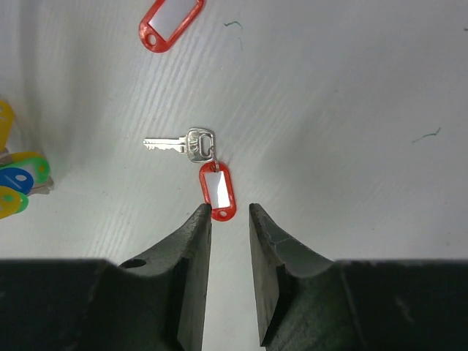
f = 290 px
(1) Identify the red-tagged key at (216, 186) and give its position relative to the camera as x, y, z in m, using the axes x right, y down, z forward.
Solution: [-0.013, 0.007, 0.210]
